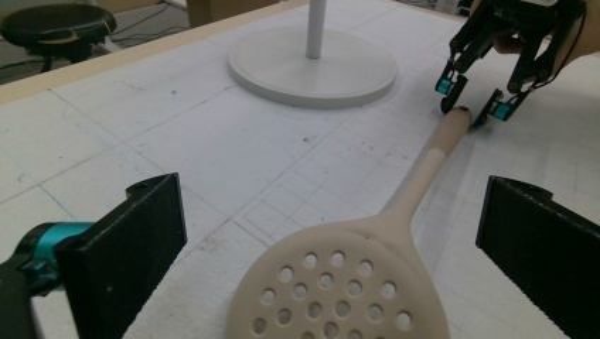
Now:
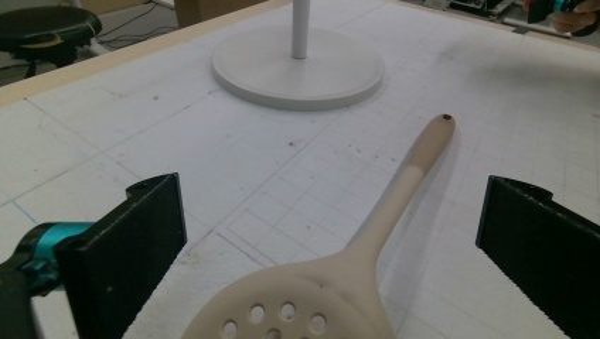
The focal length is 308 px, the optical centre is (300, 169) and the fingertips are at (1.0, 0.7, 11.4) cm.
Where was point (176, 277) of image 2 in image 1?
[194, 262]
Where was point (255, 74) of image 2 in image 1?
[270, 72]
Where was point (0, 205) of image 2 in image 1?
[28, 188]
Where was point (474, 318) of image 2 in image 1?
[484, 311]
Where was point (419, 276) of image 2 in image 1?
[432, 268]
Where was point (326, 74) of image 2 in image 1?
[339, 73]
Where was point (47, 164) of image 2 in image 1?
[71, 152]
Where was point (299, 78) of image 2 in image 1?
[313, 77]
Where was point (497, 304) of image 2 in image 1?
[507, 298]
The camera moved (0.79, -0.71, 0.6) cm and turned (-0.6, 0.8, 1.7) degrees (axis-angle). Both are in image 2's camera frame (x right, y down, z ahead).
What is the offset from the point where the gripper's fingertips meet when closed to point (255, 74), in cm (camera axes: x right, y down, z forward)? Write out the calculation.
Match in image 1: (270, 72)
Lens distortion: small
Without the rotation = (270, 72) rotated by (0.6, -0.8, -1.7) degrees = (263, 69)
Disparity in x = 263 − 255 = 8 px, too small to triangulate
Depth by eye ≈ 33.8 cm
Right of the camera = (x − centre x) × depth ÷ focal length = (255 − 300) × 33.8 ÷ 308 = -4.9 cm
Down from the camera = (y − centre y) × depth ÷ focal length = (74 − 169) × 33.8 ÷ 308 = -10.4 cm
Offset = (right, down, depth) − fingertips = (-4.9, -10.4, 33.8) − (1.0, 0.7, 11.4) = (-5.9, -11.1, 22.4) cm
Between the fingers? no
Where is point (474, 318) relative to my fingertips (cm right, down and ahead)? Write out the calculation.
Match in image 1: (484, 311)
Lens distortion: small
Without the rotation = (484, 311) rotated by (0.6, -0.8, -1.7) degrees = (481, 301)
Disparity in y = 301 − 318 = -17 px
Pixels from centre = 301 − 169 = 132 px
Depth = (focal length × move down − pixels from centre × move ahead) ÷ disparity = (308 × (-0.71) − 132 × 0.6) ÷ (-17) = (-218.68 − 79.2) ÷ (-17) = -297.88 ÷ (-17) = 17.5 cm
Right of the camera ≈ 10.0 cm
Down from the camera ≈ 8.6 cm
Offset = (right, down, depth) − fingertips = (10.0, 8.6, 17.5) − (1.0, 0.7, 11.4) = (9.0, 7.9, 6.1) cm
Between the fingers? no
